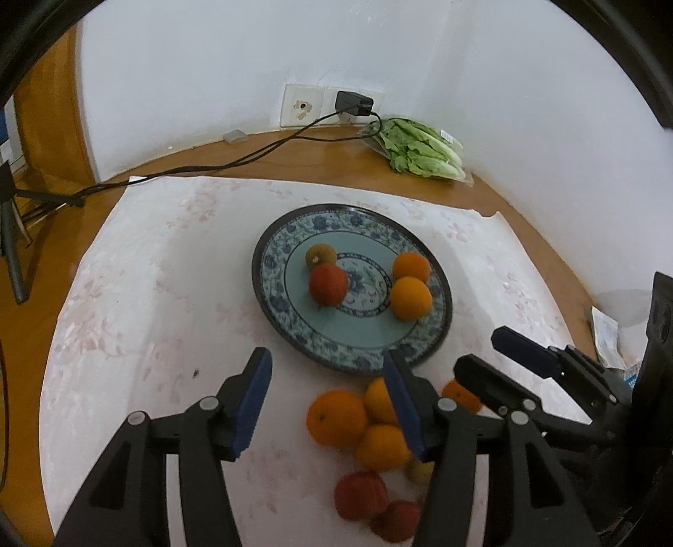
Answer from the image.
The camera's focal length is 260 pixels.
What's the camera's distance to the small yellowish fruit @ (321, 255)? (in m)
0.204 m

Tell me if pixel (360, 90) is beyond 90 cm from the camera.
no

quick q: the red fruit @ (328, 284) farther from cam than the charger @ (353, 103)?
no

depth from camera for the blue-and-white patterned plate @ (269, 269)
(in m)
0.201 m

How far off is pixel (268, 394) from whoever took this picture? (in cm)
15.5 cm

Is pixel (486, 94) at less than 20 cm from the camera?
no

